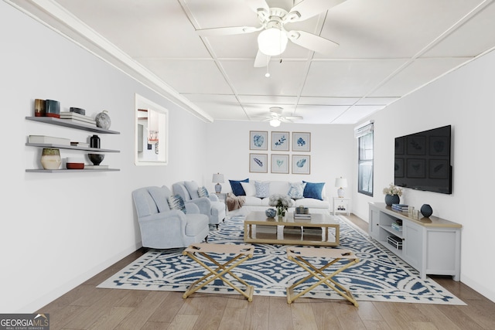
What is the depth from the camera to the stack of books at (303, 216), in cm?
551.2
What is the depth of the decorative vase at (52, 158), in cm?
274.2
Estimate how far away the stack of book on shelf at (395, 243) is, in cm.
464.5
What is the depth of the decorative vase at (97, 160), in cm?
347.5
